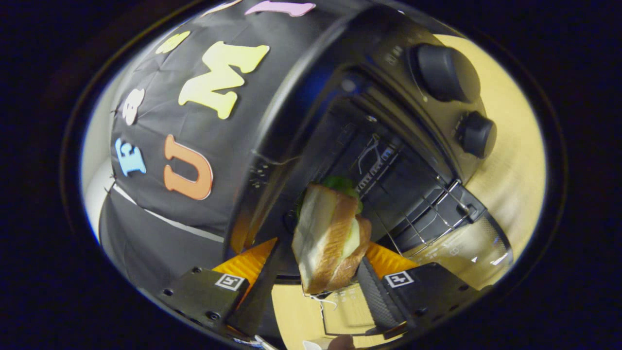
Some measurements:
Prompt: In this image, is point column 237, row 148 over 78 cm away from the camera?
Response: No.

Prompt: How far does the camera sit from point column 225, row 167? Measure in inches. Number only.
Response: 21.0

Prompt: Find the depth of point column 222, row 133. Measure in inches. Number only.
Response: 18.8

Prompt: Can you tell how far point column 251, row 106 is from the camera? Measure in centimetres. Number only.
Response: 45.5

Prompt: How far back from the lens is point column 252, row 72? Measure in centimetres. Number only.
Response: 39.1

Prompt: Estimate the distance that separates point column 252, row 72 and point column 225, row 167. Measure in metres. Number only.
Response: 0.428

